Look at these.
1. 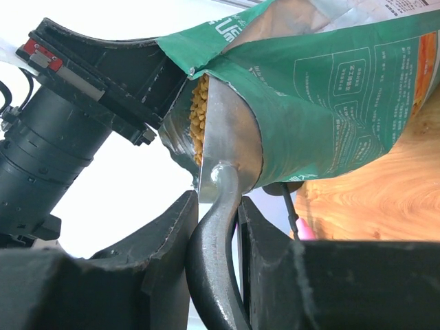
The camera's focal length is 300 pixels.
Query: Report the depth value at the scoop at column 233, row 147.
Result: ~0.159 meters
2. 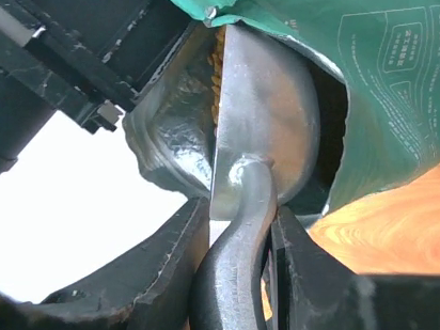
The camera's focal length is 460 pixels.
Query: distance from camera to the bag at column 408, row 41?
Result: ~0.269 meters
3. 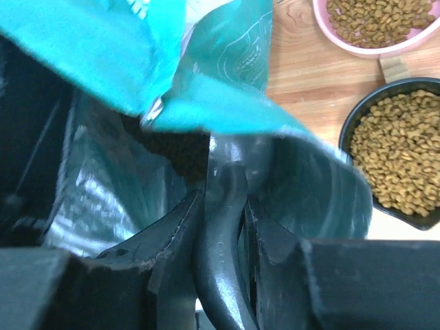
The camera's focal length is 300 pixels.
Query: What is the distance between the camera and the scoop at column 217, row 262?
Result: ~0.096 meters
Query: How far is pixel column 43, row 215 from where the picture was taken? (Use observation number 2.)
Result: ~0.761 meters
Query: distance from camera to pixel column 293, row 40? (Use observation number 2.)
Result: ~0.184 meters
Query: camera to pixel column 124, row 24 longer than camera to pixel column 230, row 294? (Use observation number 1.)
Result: yes
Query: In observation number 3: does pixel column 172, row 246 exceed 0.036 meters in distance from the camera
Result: yes
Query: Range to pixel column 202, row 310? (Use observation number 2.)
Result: ~0.098 meters
